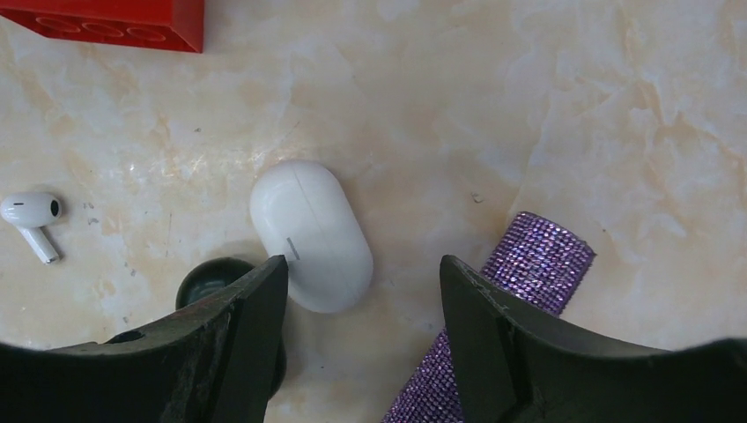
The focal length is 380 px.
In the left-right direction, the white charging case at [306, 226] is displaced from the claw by 0.9 inches left.
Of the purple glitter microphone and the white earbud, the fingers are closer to the purple glitter microphone.
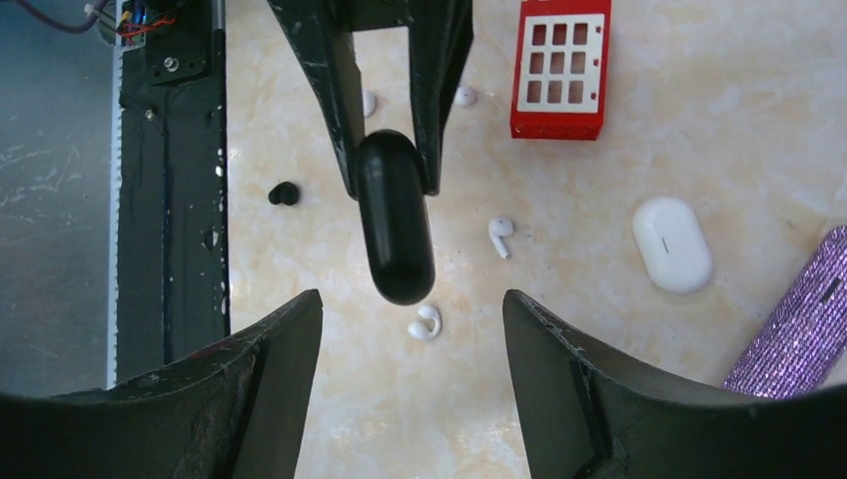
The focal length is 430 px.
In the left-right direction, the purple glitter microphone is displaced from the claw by 8.4 inches right.
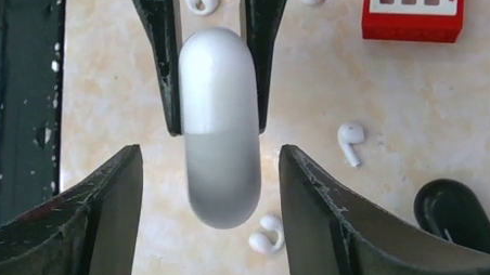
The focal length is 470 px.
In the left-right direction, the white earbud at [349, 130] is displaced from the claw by 3.6 inches right.
